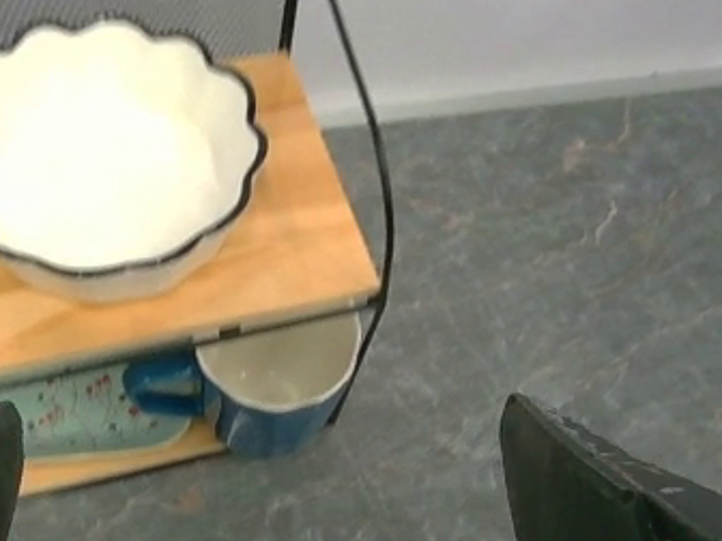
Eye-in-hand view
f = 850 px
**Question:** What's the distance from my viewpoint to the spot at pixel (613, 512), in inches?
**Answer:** ~4.1 inches

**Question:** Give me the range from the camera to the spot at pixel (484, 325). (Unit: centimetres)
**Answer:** ~59.1 centimetres

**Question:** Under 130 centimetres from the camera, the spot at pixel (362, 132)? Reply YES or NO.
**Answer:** YES

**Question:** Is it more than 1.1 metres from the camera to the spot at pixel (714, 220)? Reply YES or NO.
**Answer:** NO

